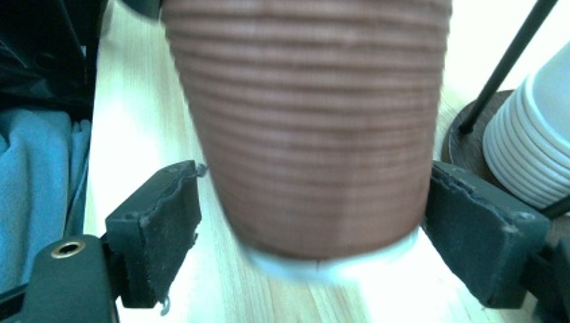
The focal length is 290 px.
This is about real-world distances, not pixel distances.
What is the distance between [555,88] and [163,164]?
0.750 ft

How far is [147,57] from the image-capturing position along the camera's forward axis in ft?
0.916

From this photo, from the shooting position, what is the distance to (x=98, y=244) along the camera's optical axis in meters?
0.064

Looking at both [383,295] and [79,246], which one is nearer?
[79,246]

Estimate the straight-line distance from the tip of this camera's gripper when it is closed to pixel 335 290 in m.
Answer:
0.081

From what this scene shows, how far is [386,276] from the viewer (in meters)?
0.161

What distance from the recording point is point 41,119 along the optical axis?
250 millimetres

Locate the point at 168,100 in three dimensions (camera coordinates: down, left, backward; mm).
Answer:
(-53, 97, -247)

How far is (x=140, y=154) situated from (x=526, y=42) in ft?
0.791

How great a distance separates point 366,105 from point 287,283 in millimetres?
142

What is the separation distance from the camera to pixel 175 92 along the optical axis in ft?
0.823

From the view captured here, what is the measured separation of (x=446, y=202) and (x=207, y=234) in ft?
0.478

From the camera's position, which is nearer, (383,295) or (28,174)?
(383,295)

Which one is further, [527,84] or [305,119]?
[527,84]

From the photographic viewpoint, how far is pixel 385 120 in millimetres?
50

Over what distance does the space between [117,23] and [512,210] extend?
14.76 inches

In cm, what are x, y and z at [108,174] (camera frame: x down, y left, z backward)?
(0.9, 13.2, -21.9)

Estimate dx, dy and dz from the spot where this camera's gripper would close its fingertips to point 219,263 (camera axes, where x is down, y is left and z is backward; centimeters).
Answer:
(5.3, 4.7, -6.4)

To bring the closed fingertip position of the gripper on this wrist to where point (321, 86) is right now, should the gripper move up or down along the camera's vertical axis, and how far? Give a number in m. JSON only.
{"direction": "up", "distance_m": 0.020}

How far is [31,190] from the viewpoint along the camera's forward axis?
188 millimetres

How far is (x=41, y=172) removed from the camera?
201 mm

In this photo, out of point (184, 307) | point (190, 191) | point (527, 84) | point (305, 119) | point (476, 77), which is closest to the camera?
point (305, 119)

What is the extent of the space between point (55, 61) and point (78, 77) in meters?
0.029

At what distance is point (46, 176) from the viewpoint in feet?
0.658

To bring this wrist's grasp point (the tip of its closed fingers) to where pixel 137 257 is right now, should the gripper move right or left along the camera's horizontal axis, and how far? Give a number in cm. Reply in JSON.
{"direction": "left", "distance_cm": 4.1}

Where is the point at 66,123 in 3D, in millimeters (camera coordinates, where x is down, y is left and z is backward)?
(-36, 200, -267)

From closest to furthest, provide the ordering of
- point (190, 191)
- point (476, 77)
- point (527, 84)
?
point (190, 191), point (527, 84), point (476, 77)
